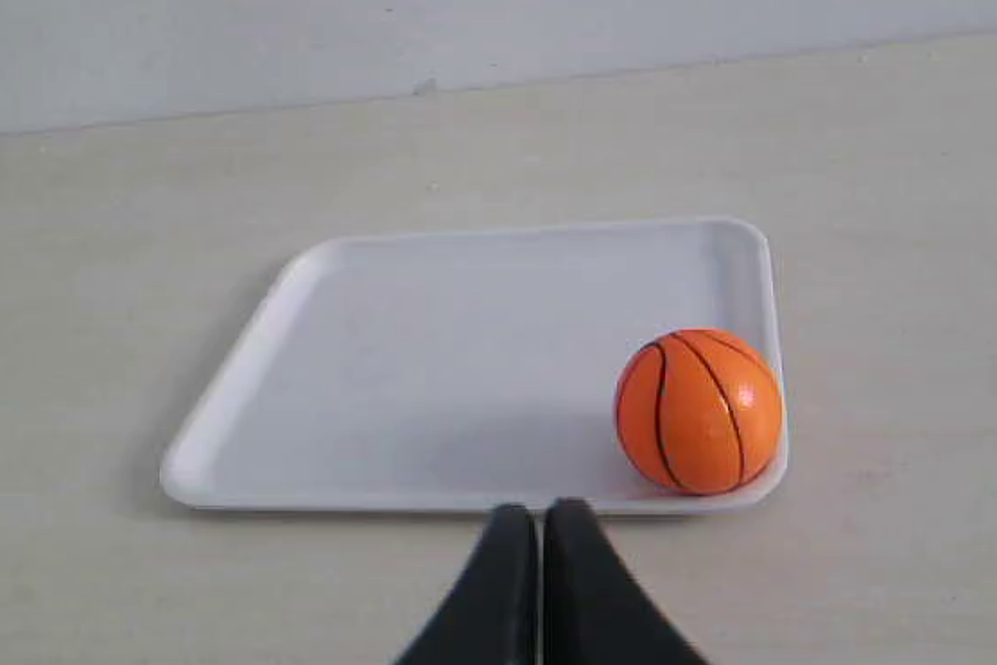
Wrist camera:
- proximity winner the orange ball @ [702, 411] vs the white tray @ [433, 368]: orange ball
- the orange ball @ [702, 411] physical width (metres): 0.058
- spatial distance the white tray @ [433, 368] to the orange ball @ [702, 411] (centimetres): 16.2
